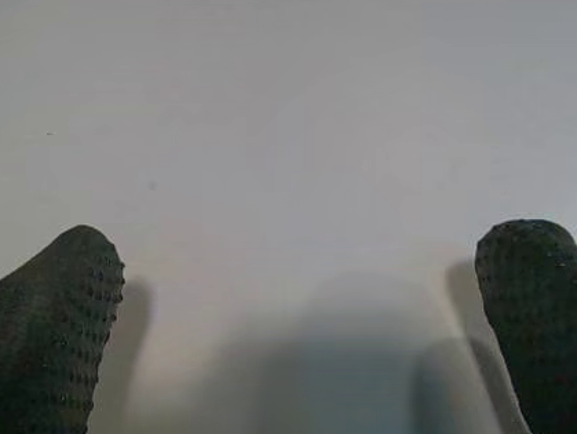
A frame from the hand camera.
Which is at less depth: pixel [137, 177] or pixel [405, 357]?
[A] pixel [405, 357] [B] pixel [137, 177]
A

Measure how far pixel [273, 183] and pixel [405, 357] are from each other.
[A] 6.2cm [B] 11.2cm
A

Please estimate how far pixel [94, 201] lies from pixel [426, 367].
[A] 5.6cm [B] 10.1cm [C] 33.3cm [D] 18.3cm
B

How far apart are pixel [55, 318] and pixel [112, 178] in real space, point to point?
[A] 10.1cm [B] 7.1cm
A

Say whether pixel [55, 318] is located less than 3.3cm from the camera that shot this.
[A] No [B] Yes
A

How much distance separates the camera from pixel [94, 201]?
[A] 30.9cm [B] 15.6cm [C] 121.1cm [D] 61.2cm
B

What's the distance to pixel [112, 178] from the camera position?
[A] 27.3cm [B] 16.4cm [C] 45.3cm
B

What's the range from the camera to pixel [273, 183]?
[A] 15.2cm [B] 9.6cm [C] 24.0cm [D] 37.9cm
A

